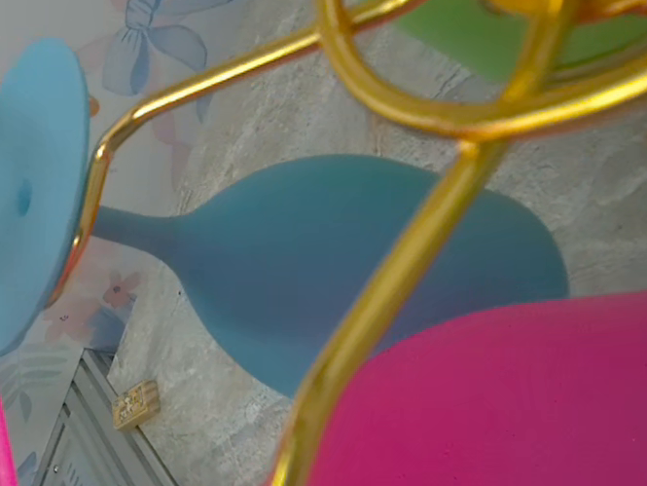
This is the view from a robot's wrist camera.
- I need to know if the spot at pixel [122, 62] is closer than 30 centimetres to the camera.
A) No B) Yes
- A
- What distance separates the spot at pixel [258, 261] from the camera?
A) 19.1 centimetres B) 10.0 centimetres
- A
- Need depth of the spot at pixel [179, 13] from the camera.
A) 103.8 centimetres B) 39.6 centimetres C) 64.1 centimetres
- C
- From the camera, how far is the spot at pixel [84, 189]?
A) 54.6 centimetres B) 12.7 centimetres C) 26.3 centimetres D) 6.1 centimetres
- B
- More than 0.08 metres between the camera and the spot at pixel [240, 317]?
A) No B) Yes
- B
